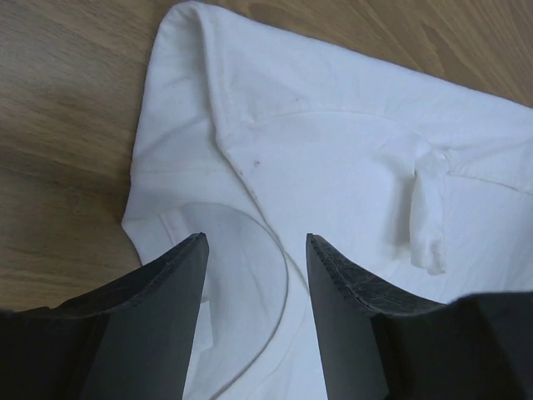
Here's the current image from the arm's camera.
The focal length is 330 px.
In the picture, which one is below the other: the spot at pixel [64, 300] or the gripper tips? the spot at pixel [64, 300]
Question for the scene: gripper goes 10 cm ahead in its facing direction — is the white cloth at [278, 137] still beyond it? nope
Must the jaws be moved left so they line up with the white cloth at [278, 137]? nope
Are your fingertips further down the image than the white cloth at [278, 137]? yep
